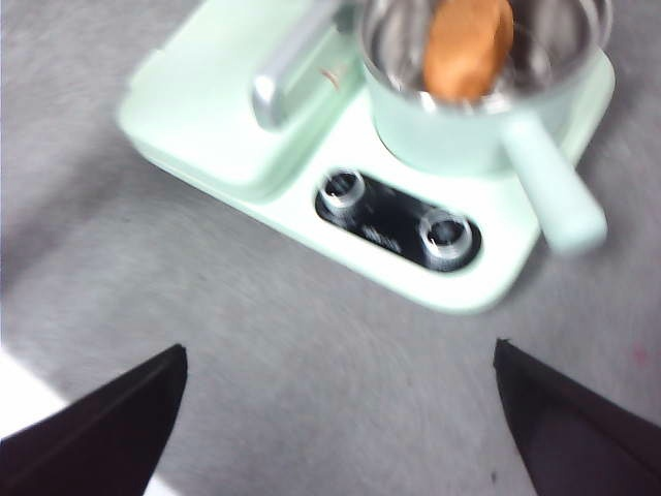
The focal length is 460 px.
Has the potato at (468,43) got more than 10 cm of space between it and the camera? (Y/N) Answer: Y
camera to the surface at (360,363) distance pls
[cm] Answer: 36.1
does the surface at (589,19) sit further than 16 cm away from the lens
(Y/N) Answer: Y
Please tell me the depth of the bench at (311,341) as seen from the camera. [cm] Answer: 37.5
How far does the surface at (241,384) lie from the point of view of this shot? [cm] Answer: 37.0
How far does the camera sit from the surface at (4,172)? [cm] Answer: 51.4
For this image, determine the depth of the surface at (28,456). [cm] Answer: 7.3
How far off is the surface at (432,106) from whoever took this picture? [cm] Answer: 28.1
